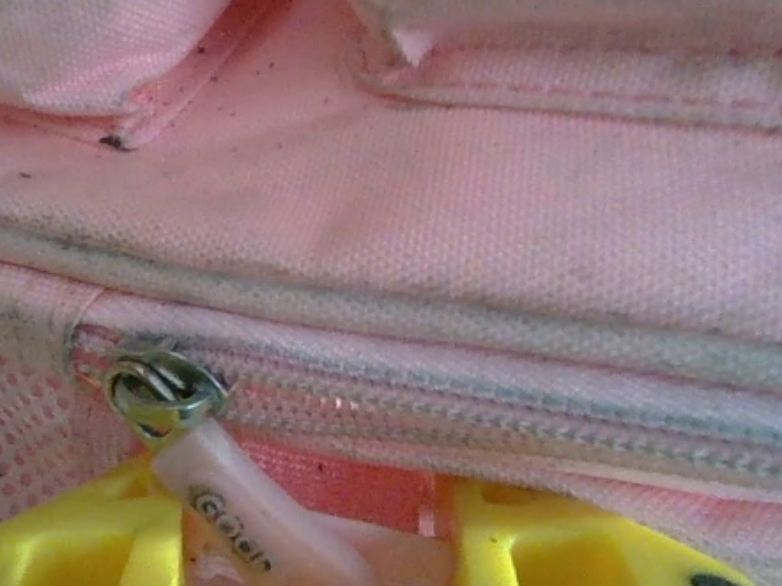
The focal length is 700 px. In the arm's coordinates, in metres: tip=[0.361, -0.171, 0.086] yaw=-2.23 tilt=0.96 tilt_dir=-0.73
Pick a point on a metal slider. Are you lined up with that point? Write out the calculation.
Metal slider: at (158, 388)
Going straight down, the gripper lands at: (306, 501)
Error right in the picture ≈ -0.019 m
Error up in the picture ≈ 0.010 m
Picture right, in the arm's axes = (cos(yaw), sin(yaw)) = (cos(-2.23), sin(-2.23)) = (-0.612, -0.790)
Picture up, in the arm's axes = (-sin(yaw), cos(yaw)) = (0.790, -0.612)
Move = error right · picture right + error up · picture up = -0.019 · (-0.612, -0.790) + 0.010 · (0.790, -0.612) = (0.020, 0.009) m
Target = tip + move = (0.361, -0.171) + (0.020, 0.009) = (0.381, -0.162) m
Distance to move = √(0.020² + 0.009²) = 0.022 m
Lined up (within 0.02 m)? 0.022 ≥ 0.02, so no
